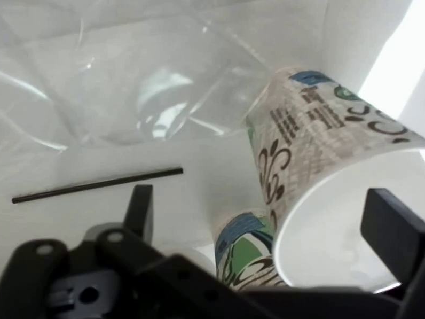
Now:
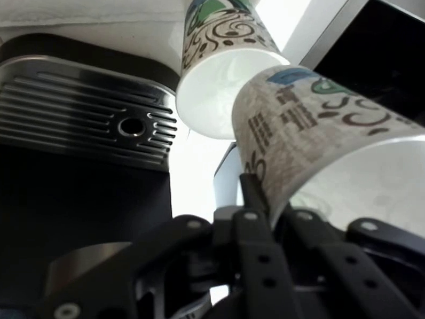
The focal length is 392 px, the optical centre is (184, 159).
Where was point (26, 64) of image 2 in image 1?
out of view
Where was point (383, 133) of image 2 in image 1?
moved
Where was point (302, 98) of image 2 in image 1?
moved
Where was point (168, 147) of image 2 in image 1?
out of view
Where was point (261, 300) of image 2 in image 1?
on the gripper
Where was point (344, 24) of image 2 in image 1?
hidden
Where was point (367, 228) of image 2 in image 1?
on the gripper
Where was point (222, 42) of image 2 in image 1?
out of view
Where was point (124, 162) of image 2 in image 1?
out of view
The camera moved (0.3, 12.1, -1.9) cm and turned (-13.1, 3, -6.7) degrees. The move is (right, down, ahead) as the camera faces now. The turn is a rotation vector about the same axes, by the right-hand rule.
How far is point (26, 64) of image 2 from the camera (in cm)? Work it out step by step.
In image 1: out of view, so can't triangulate
Depth by eye ≈ 33.1 cm
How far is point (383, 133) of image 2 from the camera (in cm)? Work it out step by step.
In image 1: it moved, so can't triangulate
Depth by eye ≈ 12.7 cm
